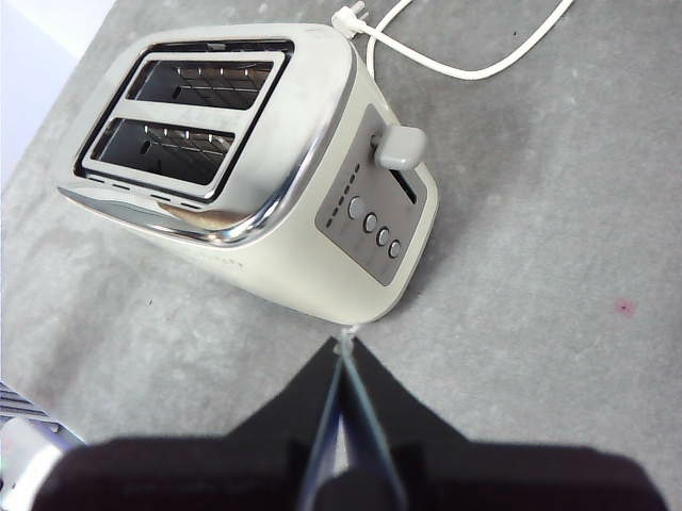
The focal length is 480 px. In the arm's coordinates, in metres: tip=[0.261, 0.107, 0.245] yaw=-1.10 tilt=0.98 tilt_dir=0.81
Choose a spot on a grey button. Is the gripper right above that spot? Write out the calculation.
Grey button: at (400, 146)
Spot straight below the gripper: (503, 457)
Offset right in the picture: about -0.011 m
Offset up in the picture: about 0.156 m
Picture right, in the arm's axes = (cos(yaw), sin(yaw)) = (cos(-1.10), sin(-1.10)) = (0.454, -0.891)
Picture up, in the arm's axes = (-sin(yaw), cos(yaw)) = (0.891, 0.454)
Move = offset right * picture right + offset up * picture up = -0.011 * (0.454, -0.891) + 0.156 * (0.891, 0.454) = (0.134, 0.081) m
Target = tip + move = (0.261, 0.107) + (0.134, 0.081) = (0.395, 0.188) m
Distance to move = sqrt(0.134^2 + 0.081^2) = 0.157 m
Lined up (within 0.02 m)? 0.157 >= 0.02, so no
